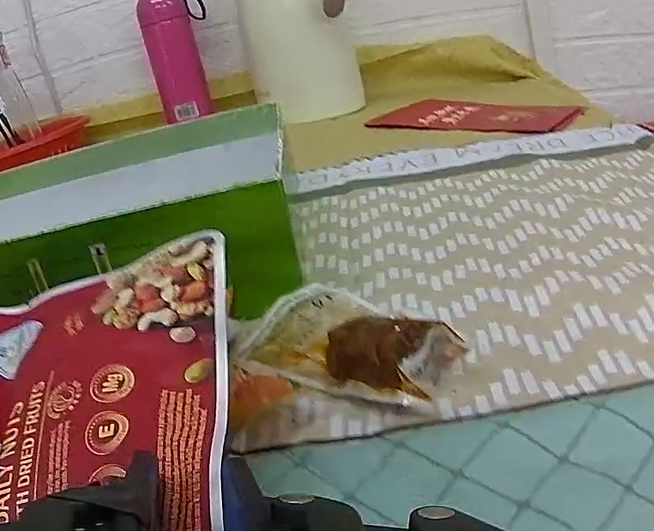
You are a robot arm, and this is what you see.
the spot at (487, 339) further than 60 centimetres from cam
no
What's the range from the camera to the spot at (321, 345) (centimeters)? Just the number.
26.0
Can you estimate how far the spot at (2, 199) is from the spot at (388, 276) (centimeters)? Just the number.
34.6
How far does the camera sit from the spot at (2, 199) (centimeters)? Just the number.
48.7
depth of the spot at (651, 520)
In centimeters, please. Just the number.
16.3
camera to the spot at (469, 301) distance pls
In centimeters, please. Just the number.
29.6
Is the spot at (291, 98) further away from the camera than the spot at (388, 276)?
yes
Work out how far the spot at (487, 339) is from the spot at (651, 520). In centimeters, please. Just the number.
11.5
